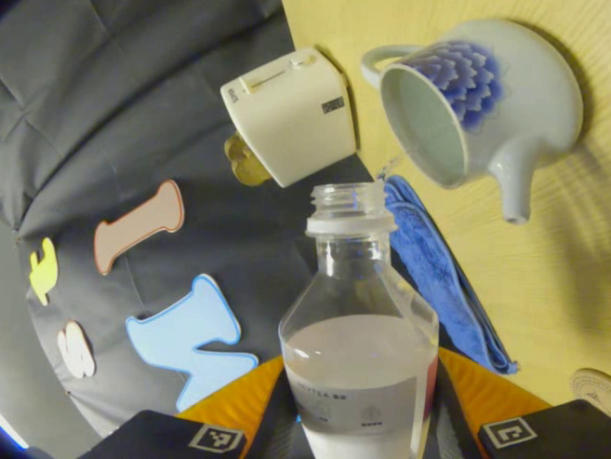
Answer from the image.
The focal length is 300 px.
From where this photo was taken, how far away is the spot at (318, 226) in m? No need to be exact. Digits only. 0.11
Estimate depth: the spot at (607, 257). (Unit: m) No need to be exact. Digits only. 0.11
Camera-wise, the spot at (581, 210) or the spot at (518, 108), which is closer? spot at (518, 108)
